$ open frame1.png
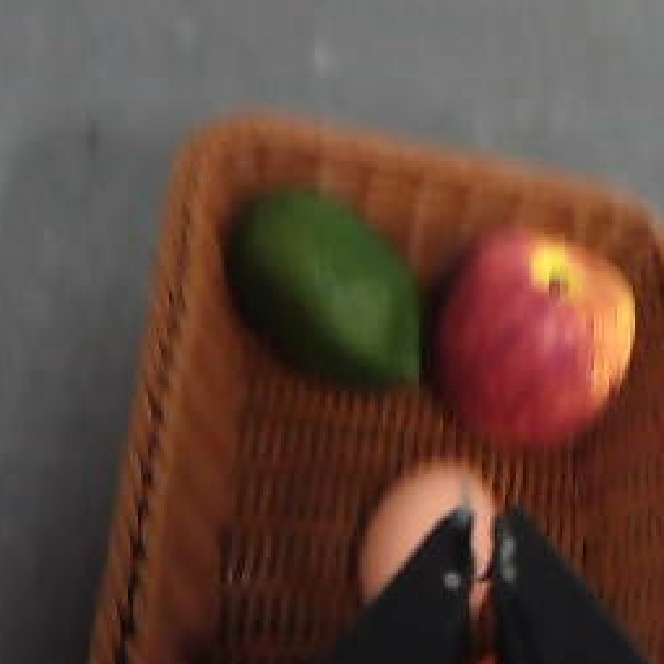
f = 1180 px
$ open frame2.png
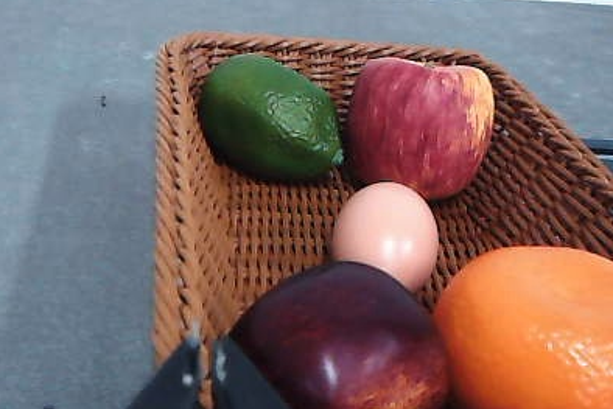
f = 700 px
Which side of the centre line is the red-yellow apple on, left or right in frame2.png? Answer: right
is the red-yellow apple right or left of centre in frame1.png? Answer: right
